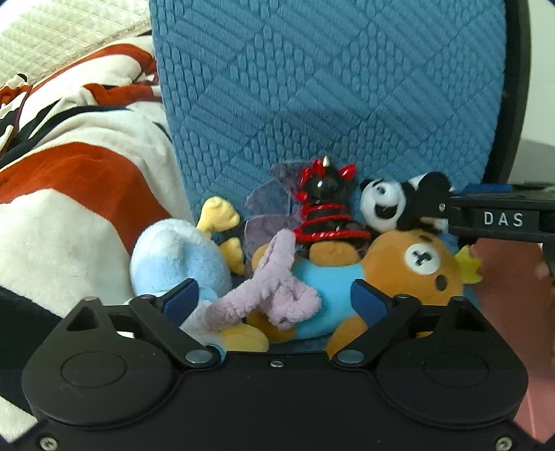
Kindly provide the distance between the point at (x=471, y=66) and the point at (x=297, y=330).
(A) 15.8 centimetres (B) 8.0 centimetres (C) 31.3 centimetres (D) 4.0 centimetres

(C) 31.3 centimetres

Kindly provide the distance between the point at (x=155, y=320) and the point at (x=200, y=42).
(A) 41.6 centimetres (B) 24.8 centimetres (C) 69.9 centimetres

(B) 24.8 centimetres

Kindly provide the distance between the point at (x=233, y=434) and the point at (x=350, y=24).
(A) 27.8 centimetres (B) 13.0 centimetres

(A) 27.8 centimetres

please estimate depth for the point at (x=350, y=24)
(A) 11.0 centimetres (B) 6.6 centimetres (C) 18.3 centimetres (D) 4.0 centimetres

(C) 18.3 centimetres

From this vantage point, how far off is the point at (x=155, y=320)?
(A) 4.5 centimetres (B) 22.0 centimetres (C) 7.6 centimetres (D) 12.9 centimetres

(C) 7.6 centimetres

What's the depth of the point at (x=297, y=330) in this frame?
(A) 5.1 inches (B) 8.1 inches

(B) 8.1 inches

